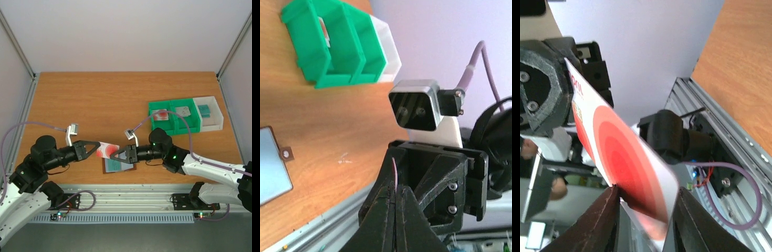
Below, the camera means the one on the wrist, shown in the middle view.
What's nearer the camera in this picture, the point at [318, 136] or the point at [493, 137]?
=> The nearer one is the point at [493, 137].
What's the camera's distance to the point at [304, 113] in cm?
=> The point at [304, 113] sits about 41.3 centimetres away.
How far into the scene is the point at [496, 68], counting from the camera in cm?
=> 68.7 centimetres from the camera.
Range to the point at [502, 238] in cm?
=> The depth is 71.5 centimetres.
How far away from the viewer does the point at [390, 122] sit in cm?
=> Close to 70.5 centimetres.
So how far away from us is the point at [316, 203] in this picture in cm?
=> Approximately 38.6 centimetres.
